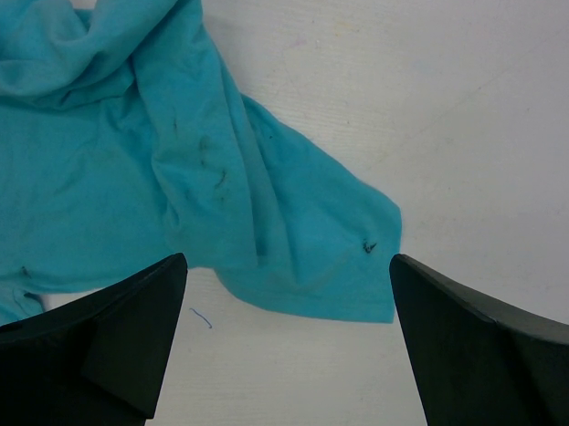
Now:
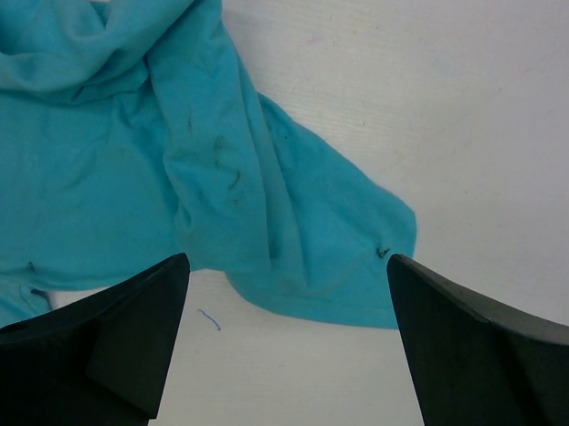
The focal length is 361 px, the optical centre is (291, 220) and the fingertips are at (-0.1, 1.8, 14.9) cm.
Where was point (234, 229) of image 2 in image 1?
[221, 227]
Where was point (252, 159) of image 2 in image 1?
[237, 158]
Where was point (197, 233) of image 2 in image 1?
[186, 232]
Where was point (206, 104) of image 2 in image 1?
[191, 106]
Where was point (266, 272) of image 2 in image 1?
[253, 268]
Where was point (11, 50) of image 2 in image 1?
out of view
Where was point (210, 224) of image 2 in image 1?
[198, 223]
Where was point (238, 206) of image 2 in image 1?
[225, 204]
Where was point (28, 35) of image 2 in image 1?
[14, 43]
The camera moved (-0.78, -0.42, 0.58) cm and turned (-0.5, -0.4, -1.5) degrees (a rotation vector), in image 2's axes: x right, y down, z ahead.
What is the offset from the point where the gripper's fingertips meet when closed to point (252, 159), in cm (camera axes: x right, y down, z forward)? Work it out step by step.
Match in image 1: (237, 158)
Lens distortion: small
Corrected for the turn = (237, 158) rotated by (0.5, 0.4, 1.5) degrees = (241, 153)
Parallax in x = 241 - 252 = -11 px
Pixels from centre = 241 - 291 = -50 px
Depth = (focal length * move right - pixels from centre * move ahead) / parallax = (361 * (-0.78) - (-50) * 0.58) / (-11) = (-281.58 - (-29)) / (-11) = -252.58 / (-11) = 23.0 cm
Right of the camera = (x - centre x) * depth / focal length = (252 - 291) * 23.0 / 361 = -2.5 cm
Down from the camera = (y - centre y) * depth / focal length = (159 - 220) * 23.0 / 361 = -3.9 cm
Offset = (right, down, depth) - fingertips = (-2.5, -3.9, 23.0) - (-0.1, 1.8, 14.9) = (-2.4, -5.7, 8.1) cm
If I closed now, would that point be between the fingertips? no
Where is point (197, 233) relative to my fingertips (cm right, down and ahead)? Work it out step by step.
Match in image 1: (186, 232)
Lens distortion: small
Corrected for the turn = (186, 232) rotated by (0.5, 0.4, 1.5) degrees = (189, 226)
Parallax in x = 189 - 197 = -8 px, too small to triangulate
Depth by eye: about 23.0 cm
Right of the camera = (x - centre x) * depth / focal length = (197 - 291) * 23.0 / 361 = -6.0 cm
Down from the camera = (y - centre y) * depth / focal length = (233 - 220) * 23.0 / 361 = 0.8 cm
Offset = (right, down, depth) - fingertips = (-6.0, 0.8, 23.0) - (-0.1, 1.8, 14.9) = (-5.9, -1.0, 8.1) cm
If I closed now, would that point be between the fingertips? no
